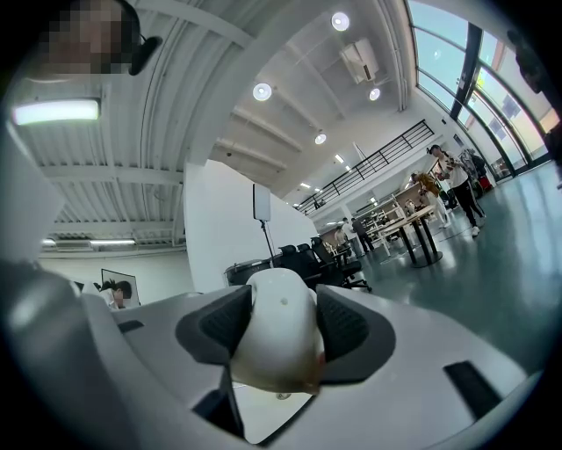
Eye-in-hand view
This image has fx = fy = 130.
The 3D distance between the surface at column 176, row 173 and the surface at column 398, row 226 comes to 345.8cm.
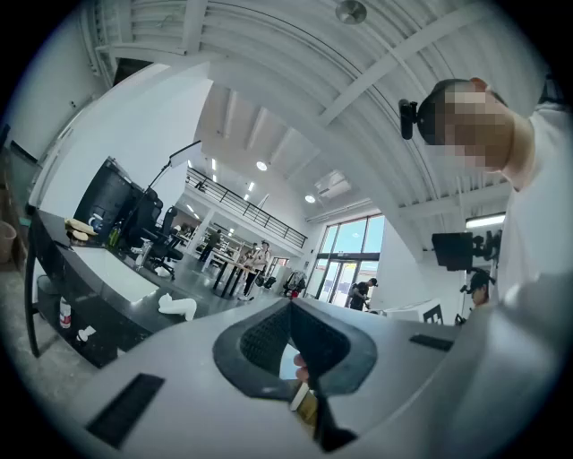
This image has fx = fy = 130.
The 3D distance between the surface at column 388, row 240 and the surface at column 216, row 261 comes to 671.9cm.
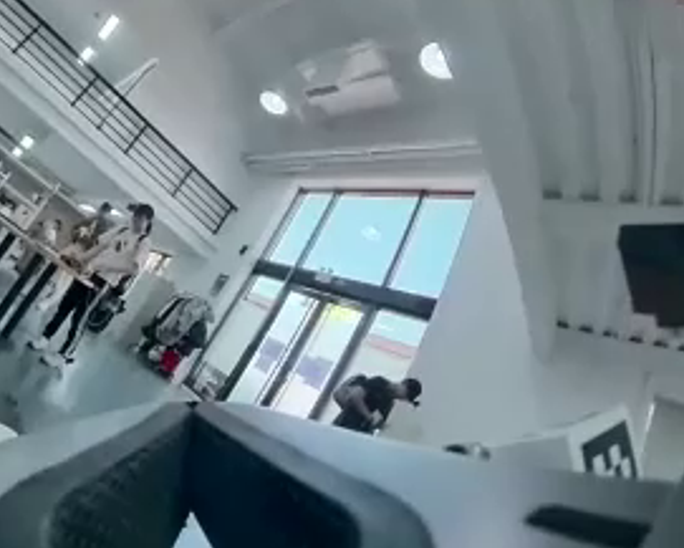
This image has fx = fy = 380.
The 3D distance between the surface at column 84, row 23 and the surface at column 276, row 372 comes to 650.9cm.
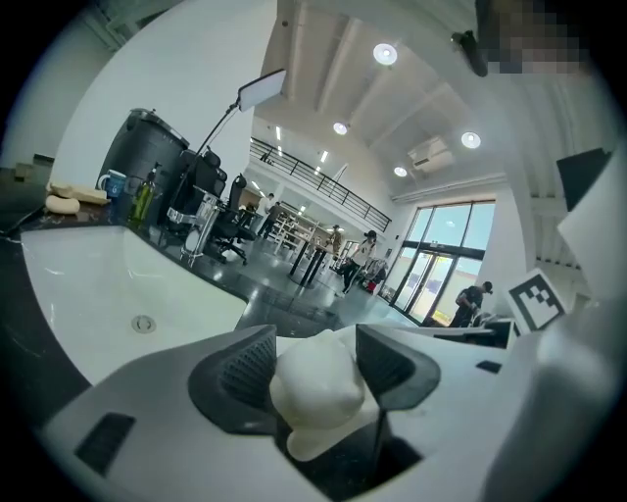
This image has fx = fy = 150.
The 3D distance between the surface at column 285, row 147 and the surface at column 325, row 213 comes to 340.0cm.
